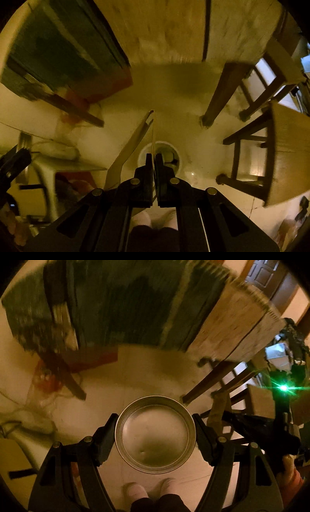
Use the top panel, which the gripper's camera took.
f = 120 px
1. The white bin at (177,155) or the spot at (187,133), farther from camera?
spot at (187,133)
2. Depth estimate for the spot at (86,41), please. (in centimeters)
13.4
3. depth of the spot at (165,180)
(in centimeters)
8.2
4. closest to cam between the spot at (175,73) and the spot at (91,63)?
spot at (91,63)
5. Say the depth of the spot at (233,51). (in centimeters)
13.4
